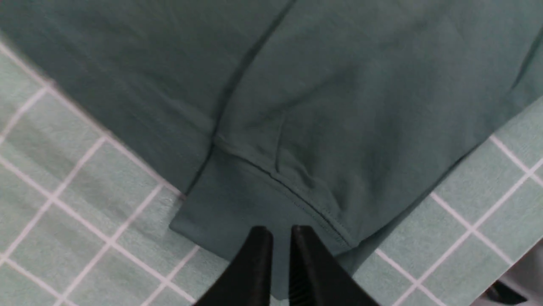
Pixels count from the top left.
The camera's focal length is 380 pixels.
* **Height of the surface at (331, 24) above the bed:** 0 cm
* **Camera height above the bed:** 21 cm
